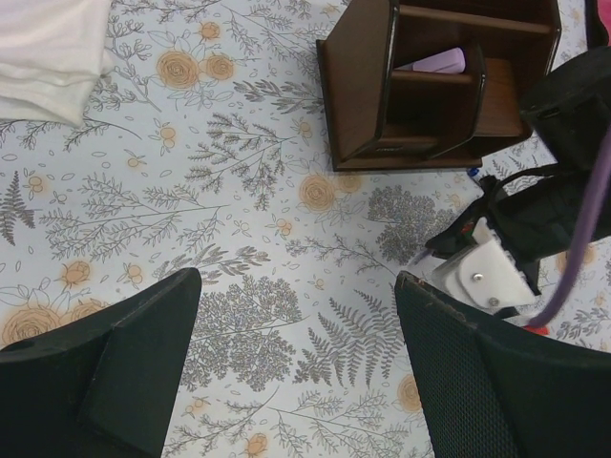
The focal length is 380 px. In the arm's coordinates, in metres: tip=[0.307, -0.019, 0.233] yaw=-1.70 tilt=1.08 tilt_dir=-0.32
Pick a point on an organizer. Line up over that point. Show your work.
Organizer: pixel (393, 118)
Where the gripper would land: (219, 289)
Error right in the picture ≈ 0.173 m
Error up in the picture ≈ 0.186 m
Picture right, in the arm's axes = (cos(yaw), sin(yaw)) = (cos(-1.70), sin(-1.70)) = (-0.129, -0.992)
Picture up, in the arm's axes = (-sin(yaw), cos(yaw)) = (0.992, -0.129)
Move = error right · picture right + error up · picture up = 0.173 · (-0.129, -0.992) + 0.186 · (0.992, -0.129) = (0.162, -0.196) m
Goal = tip + move = (0.307, -0.019) + (0.162, -0.196) = (0.469, -0.215) m
Length of the move = √(0.162² + (-0.196)²) = 0.254 m
Lined up to begin with (within 0.02 m)? 0.254 ≥ 0.02, so no
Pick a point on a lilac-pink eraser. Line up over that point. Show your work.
Lilac-pink eraser: pixel (449, 61)
Where the gripper would land: (219, 289)
Error right in the picture ≈ 0.182 m
Error up in the picture ≈ 0.207 m
Picture right, in the arm's axes = (cos(yaw), sin(yaw)) = (cos(-1.70), sin(-1.70)) = (-0.129, -0.992)
Picture up, in the arm's axes = (-sin(yaw), cos(yaw)) = (0.992, -0.129)
Move = error right · picture right + error up · picture up = 0.182 · (-0.129, -0.992) + 0.207 · (0.992, -0.129) = (0.182, -0.207) m
Goal = tip + move = (0.307, -0.019) + (0.182, -0.207) = (0.489, -0.226) m
Length of the move = √(0.182² + (-0.207)²) = 0.276 m
Lined up to begin with (within 0.02 m)? 0.276 ≥ 0.02, so no
